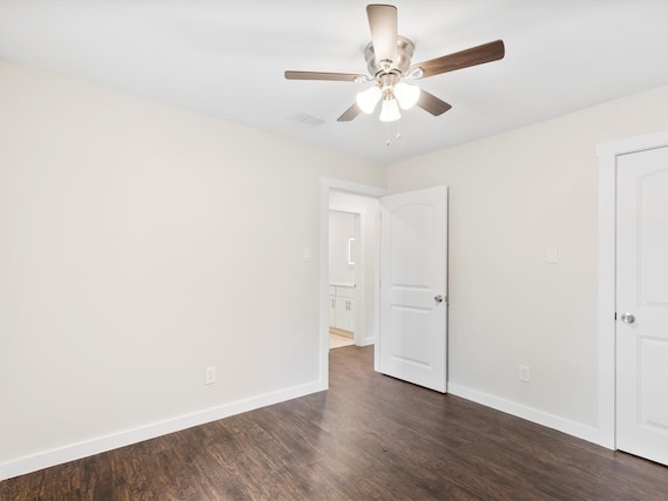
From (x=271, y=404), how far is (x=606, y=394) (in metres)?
2.61

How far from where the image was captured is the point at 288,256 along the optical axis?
133 inches

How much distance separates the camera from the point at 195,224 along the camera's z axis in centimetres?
281

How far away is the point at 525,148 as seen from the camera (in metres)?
3.06

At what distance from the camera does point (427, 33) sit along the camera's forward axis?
1.81 meters

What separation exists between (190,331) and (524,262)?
2822 millimetres

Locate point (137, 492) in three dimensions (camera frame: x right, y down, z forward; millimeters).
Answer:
(-1101, 1357, 1972)

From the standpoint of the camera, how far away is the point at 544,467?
2283 mm

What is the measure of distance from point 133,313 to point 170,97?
1.58 metres

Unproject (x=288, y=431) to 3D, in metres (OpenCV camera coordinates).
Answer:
(-0.35, 1.39, 2.72)

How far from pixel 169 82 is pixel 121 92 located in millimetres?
417

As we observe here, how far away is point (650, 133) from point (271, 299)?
3077 millimetres

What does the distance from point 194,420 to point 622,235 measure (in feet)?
11.3

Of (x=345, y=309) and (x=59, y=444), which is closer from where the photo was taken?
(x=59, y=444)

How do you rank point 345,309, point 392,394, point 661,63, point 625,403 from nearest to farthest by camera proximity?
point 661,63, point 625,403, point 392,394, point 345,309

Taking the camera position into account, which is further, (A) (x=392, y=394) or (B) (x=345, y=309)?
(B) (x=345, y=309)

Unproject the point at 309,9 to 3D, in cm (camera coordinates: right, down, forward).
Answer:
(-12, -111, 164)

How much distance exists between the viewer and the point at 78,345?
2.28 meters

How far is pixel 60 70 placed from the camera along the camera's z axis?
7.21 ft

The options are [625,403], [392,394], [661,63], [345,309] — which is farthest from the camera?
[345,309]

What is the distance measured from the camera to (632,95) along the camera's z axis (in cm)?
250

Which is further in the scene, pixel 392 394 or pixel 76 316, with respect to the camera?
pixel 392 394

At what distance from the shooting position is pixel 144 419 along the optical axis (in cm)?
254
